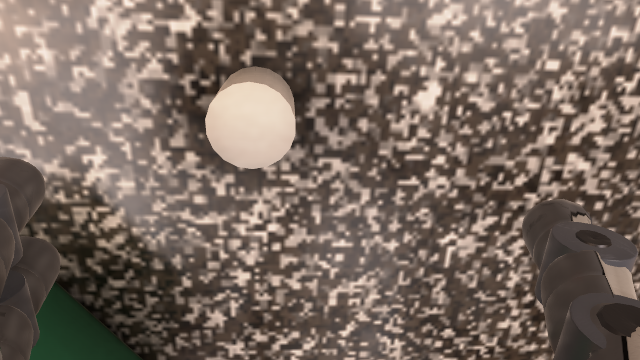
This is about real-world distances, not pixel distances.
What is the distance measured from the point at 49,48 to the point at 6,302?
0.385 ft

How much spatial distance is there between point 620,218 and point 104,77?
0.250 meters

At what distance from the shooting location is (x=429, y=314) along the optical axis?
9.50 inches

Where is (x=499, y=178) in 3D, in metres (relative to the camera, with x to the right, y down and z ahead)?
(0.085, -0.001, 0.213)

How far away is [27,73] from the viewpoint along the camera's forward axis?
7.08 inches

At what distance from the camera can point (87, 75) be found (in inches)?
7.15

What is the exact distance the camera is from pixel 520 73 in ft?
0.636

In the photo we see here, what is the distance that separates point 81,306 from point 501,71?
22.4 cm

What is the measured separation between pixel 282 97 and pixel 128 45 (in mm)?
71

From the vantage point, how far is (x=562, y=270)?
99mm

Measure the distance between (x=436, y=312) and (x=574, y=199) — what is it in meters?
0.090

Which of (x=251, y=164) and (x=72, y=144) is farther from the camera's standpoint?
(x=72, y=144)

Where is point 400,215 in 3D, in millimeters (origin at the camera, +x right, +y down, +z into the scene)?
(39, 17, 217)

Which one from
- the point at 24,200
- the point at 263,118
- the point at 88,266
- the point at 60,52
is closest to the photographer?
the point at 24,200

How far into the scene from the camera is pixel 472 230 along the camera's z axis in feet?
0.731

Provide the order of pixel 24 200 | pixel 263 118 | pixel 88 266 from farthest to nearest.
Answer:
pixel 88 266 → pixel 263 118 → pixel 24 200

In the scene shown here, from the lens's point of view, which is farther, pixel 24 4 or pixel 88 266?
pixel 88 266

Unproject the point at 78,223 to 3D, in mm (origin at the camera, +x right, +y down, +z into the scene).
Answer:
(-111, 20, 207)

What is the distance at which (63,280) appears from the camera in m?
0.218

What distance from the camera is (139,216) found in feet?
0.680

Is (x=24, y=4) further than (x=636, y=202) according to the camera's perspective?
No

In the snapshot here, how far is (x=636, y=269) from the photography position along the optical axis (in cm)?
23.9

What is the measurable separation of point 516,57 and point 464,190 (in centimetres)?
6.3
